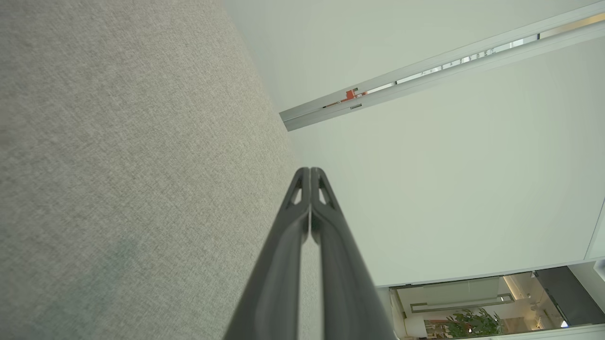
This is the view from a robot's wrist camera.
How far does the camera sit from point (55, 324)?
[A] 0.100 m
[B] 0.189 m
A
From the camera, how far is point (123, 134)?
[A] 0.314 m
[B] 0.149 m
B
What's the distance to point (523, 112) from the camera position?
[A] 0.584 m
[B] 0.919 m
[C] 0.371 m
A
